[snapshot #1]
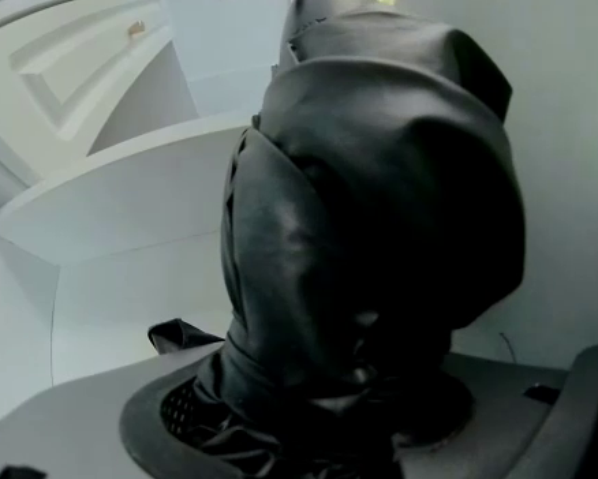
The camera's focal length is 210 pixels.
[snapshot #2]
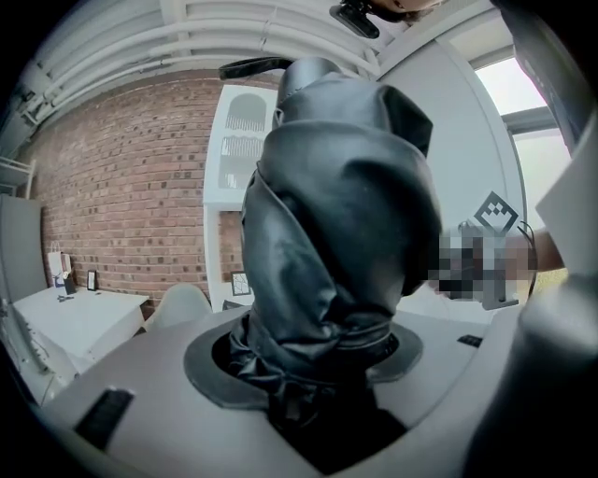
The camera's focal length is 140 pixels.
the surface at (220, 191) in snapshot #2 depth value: 51.3 cm
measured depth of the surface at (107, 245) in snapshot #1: 10.9 cm
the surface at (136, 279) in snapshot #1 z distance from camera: 11.6 cm
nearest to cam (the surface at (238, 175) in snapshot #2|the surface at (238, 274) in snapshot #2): the surface at (238, 175) in snapshot #2
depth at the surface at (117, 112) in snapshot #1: 18.6 cm
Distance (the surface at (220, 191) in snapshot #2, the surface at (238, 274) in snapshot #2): 47.6 cm
